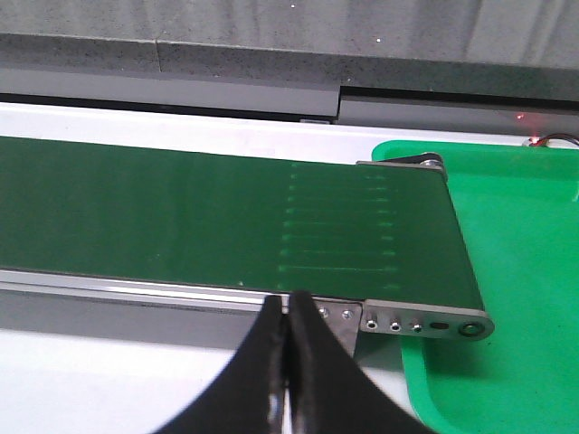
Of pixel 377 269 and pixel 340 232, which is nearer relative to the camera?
pixel 377 269

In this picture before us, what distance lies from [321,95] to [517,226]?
10.64 inches

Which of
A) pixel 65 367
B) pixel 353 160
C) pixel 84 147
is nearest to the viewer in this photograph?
pixel 65 367

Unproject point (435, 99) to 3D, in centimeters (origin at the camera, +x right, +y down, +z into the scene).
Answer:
(18.5, -13.4, 55.7)

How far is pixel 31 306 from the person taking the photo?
33.9 cm

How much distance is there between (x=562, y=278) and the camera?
1.267ft

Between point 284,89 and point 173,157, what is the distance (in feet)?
0.711

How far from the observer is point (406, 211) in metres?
0.348

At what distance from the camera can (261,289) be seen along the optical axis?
28.6 centimetres

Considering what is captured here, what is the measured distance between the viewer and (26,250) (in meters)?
0.306

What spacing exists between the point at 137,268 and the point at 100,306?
6.3 cm

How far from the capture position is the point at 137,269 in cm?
29.5

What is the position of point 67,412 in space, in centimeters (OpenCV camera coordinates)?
(-14.2, 13.4, 29.1)

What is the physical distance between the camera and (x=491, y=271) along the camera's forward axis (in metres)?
0.391

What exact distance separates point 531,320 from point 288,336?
33.0 cm

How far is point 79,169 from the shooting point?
1.235ft

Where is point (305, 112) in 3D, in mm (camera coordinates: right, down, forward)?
(25, -123, 581)

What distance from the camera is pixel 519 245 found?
417 millimetres

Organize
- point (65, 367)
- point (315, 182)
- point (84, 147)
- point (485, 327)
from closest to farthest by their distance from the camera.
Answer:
point (485, 327) → point (65, 367) → point (315, 182) → point (84, 147)

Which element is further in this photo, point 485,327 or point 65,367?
point 65,367

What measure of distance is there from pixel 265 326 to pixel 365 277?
8.34 inches

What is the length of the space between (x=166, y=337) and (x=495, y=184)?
1.217 feet

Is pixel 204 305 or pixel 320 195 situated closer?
pixel 204 305
